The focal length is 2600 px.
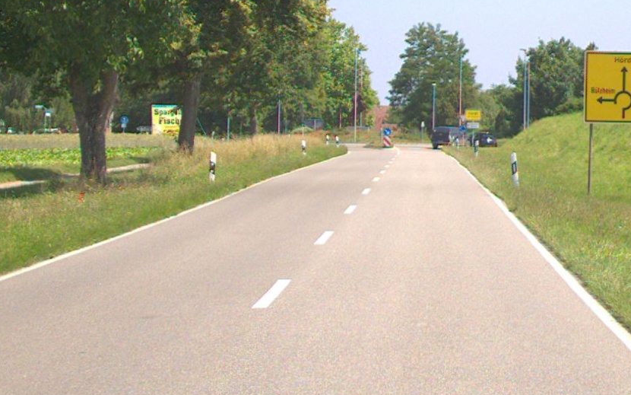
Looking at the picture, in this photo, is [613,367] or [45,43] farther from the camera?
[45,43]

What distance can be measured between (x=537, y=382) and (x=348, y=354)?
2055 millimetres

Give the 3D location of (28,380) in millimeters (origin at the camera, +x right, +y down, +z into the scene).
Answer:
(-1702, 1081, 15627)

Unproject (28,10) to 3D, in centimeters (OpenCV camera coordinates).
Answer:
(-654, -425, 5990)

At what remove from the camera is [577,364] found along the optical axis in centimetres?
1690

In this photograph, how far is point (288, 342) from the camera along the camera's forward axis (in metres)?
18.1

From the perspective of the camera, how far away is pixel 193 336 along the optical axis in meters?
18.8

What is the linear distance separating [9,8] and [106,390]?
4550 centimetres

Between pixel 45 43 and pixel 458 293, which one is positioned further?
pixel 45 43

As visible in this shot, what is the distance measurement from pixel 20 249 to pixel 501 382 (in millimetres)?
12842

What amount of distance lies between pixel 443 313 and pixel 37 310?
3.33 m

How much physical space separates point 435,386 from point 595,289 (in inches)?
396

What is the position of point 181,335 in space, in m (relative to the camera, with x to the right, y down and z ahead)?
(-0.96, 0.98, 18.75)

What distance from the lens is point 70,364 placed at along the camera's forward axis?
655 inches

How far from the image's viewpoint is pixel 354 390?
15.1 m

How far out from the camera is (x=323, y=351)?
687 inches

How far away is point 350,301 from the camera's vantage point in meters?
22.4

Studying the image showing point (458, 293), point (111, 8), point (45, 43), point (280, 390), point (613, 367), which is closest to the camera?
point (280, 390)

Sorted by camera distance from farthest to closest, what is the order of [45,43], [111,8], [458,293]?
[45,43], [111,8], [458,293]

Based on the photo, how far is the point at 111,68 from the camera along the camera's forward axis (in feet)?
194

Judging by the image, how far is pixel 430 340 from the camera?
60.2 ft

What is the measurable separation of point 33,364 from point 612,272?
10.5 meters
